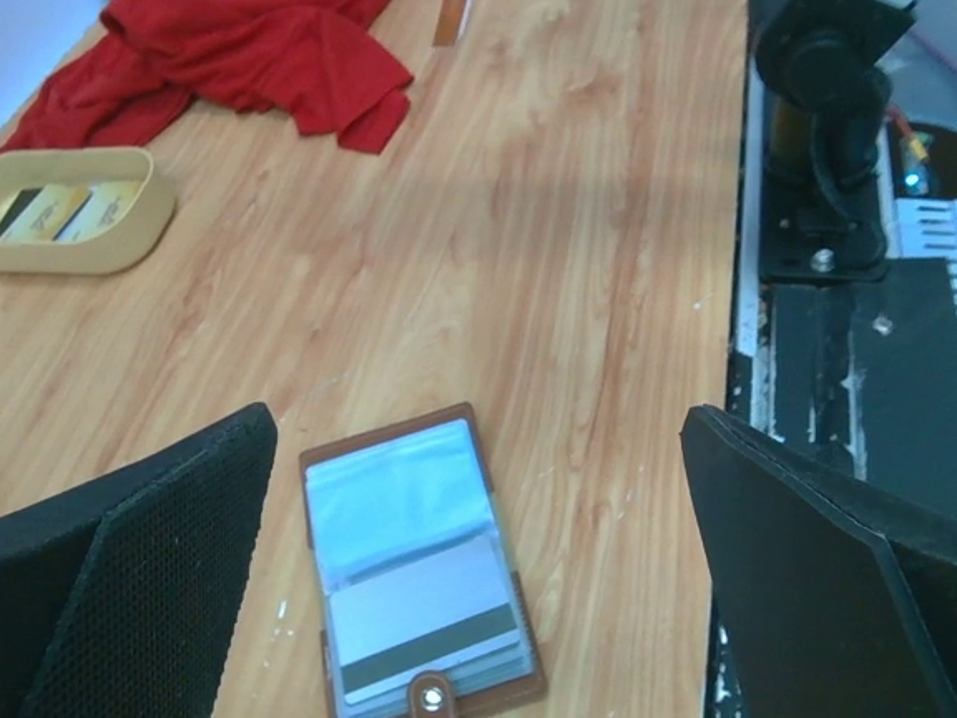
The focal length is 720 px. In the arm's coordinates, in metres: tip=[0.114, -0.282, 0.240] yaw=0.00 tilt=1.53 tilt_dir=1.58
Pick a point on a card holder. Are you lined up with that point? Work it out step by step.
Card holder: at (426, 622)
Going straight down, the gripper lands at: (591, 670)
Error right in the picture ≈ -0.075 m
Error up in the picture ≈ 0.020 m
Picture right, in the arm's axes = (cos(yaw), sin(yaw)) = (cos(0.00), sin(0.00)) = (1.000, 0.000)
Picture up, in the arm's axes = (-sin(yaw), cos(yaw)) = (0.000, 1.000)
Move = error right × picture right + error up × picture up = -0.075 × (1.000, 0.000) + 0.020 × (0.000, 1.000) = (-0.075, 0.020) m
Target = tip + move = (0.114, -0.282) + (-0.075, 0.020) = (0.039, -0.262) m
Length of the move = √((-0.075)² + 0.020²) = 0.078 m
Lined up (within 0.02 m)? 0.078 ≥ 0.02, so no
